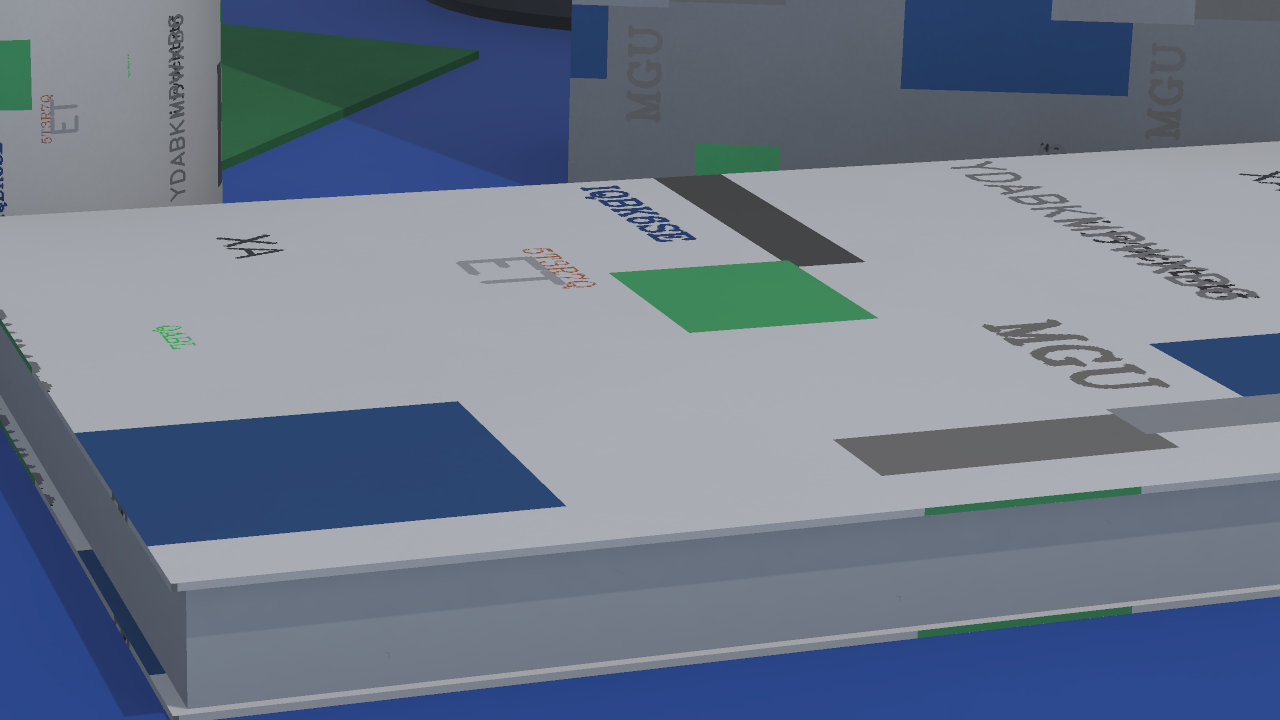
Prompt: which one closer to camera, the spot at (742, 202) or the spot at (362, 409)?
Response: The spot at (362, 409).

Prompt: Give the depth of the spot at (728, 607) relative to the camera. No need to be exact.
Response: Approximately 383 millimeters.

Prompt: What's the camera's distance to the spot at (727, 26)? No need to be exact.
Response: Approximately 590 millimeters.

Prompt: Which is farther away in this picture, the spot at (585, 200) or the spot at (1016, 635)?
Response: The spot at (585, 200).

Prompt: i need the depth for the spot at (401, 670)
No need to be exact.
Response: Approximately 370 millimeters.

